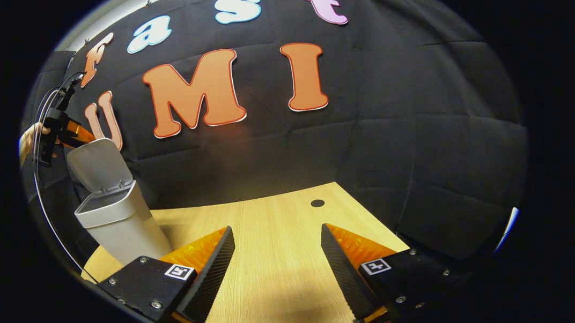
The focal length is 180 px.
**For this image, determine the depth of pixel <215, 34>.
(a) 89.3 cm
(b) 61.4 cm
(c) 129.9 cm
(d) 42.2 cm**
(d)

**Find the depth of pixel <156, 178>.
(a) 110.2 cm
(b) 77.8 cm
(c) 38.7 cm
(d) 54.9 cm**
(d)

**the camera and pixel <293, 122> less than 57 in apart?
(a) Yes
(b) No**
(a)

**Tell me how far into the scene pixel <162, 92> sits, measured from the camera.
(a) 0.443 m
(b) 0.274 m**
(a)

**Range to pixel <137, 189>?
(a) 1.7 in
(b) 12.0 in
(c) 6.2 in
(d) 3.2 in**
(b)

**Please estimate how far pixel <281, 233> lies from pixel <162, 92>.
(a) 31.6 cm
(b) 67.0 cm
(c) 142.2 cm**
(b)

